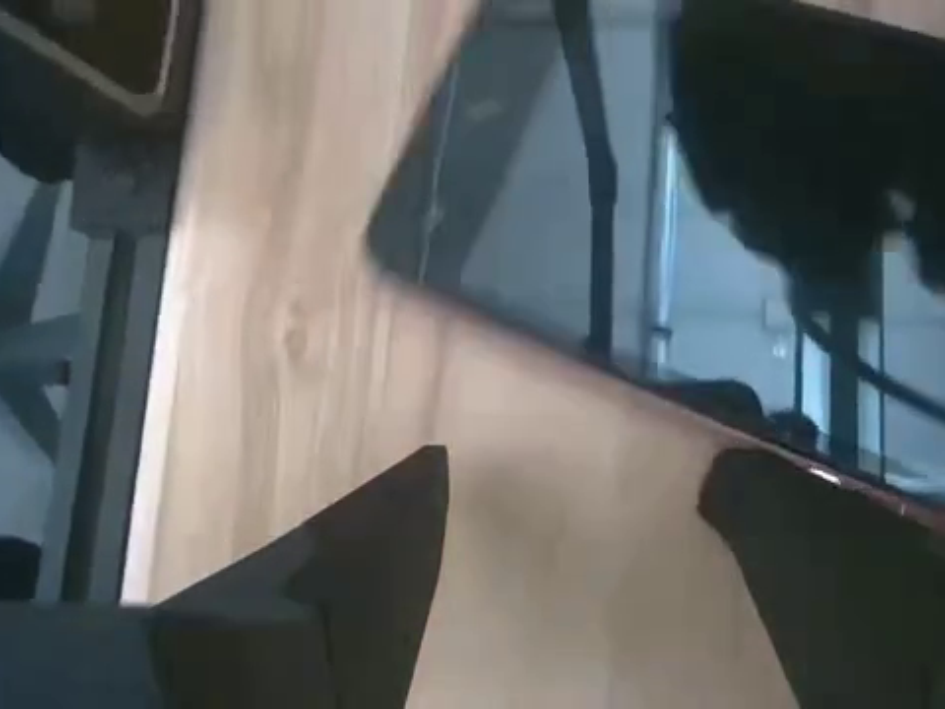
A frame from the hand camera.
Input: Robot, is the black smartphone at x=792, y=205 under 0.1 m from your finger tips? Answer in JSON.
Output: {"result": true}
